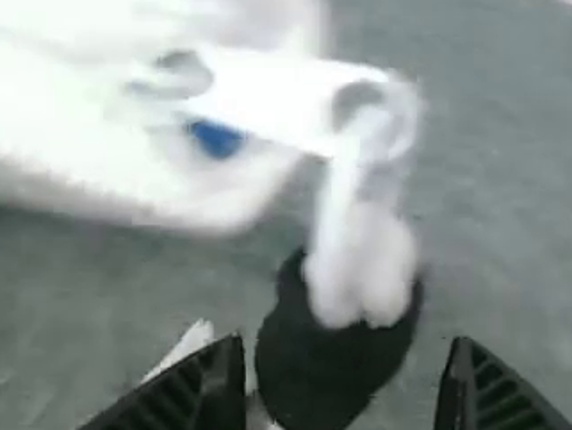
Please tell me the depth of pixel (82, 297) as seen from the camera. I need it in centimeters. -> About 25.6 cm
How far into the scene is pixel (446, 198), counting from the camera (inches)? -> About 12.0 in
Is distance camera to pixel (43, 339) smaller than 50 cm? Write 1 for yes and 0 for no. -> 1
